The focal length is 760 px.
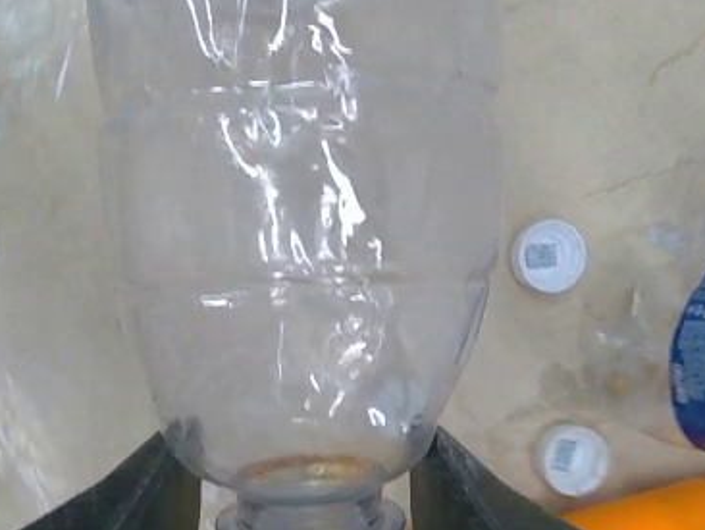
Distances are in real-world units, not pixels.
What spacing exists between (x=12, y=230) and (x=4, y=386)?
0.197ft

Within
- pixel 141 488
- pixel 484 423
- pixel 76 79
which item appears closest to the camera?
pixel 141 488

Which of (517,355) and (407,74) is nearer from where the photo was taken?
(407,74)

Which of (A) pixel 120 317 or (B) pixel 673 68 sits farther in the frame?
(B) pixel 673 68

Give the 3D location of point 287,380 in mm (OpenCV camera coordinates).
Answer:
(-10, 17, 112)

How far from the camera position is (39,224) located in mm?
286

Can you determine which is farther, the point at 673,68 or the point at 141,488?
the point at 673,68

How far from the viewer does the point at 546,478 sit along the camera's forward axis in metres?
0.336

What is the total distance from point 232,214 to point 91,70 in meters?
0.209

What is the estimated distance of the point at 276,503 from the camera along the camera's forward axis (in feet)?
0.376

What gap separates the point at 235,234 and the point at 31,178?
0.677ft

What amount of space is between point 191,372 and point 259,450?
1.6 centimetres

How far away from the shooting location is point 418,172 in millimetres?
108

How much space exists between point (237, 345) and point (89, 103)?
21.0cm

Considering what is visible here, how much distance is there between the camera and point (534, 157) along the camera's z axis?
0.337 meters

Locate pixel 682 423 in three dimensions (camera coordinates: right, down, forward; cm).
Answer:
(12.2, 5.9, 28.1)

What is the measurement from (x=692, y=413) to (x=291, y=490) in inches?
8.10

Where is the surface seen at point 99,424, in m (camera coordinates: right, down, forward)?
(-0.101, 0.063, 0.292)

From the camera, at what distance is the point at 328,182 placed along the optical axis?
0.352 feet

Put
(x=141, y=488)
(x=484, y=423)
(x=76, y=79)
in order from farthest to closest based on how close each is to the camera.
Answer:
1. (x=484, y=423)
2. (x=76, y=79)
3. (x=141, y=488)

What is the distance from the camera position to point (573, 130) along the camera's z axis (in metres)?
0.341

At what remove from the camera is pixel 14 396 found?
11.17 inches

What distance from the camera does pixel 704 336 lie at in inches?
10.44
